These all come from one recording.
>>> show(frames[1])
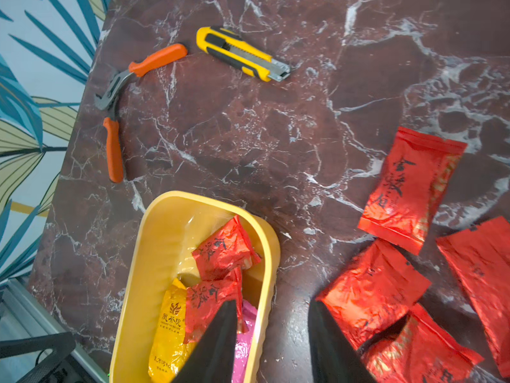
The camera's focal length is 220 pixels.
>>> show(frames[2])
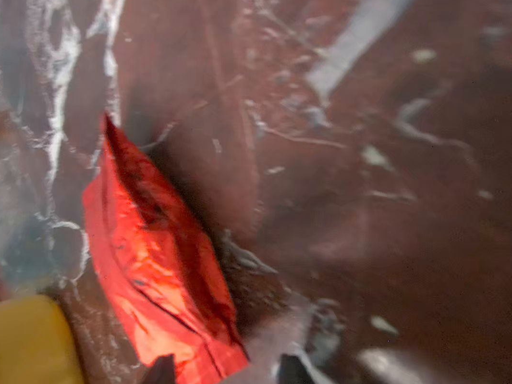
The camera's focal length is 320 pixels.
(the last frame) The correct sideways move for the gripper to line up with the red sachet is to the left.
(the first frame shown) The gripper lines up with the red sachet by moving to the right.
